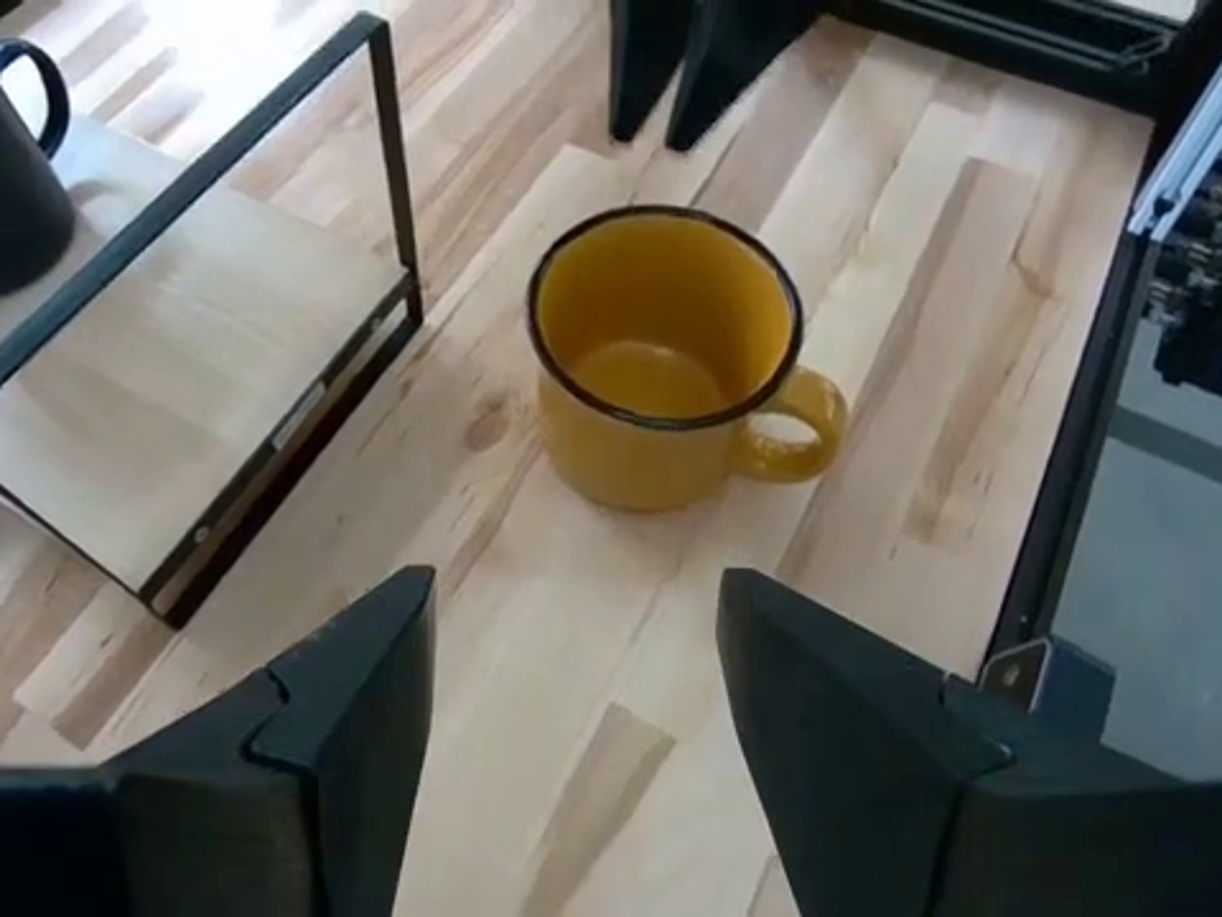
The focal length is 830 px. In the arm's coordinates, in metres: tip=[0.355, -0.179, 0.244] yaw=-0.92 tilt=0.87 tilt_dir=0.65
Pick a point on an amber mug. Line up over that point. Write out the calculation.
Amber mug: at (665, 357)
Going straight down, the gripper lands at: (542, 829)
Offset right in the image ≈ 0.063 m
Offset up in the image ≈ 0.211 m
Image right, in the arm's axes = (cos(yaw), sin(yaw)) = (cos(-0.92), sin(-0.92)) = (0.606, -0.796)
Image up, in the arm's axes = (-sin(yaw), cos(yaw)) = (0.796, 0.606)
Move = offset right × image right + offset up × image up = 0.063 × (0.606, -0.796) + 0.211 × (0.796, 0.606) = (0.206, 0.078) m
Target = tip + move = (0.355, -0.179) + (0.206, 0.078) = (0.561, -0.101) m
Distance to move = √(0.206² + 0.078²) = 0.220 m
Lined up already (within 0.02 m)? 0.220 ≥ 0.02, so no
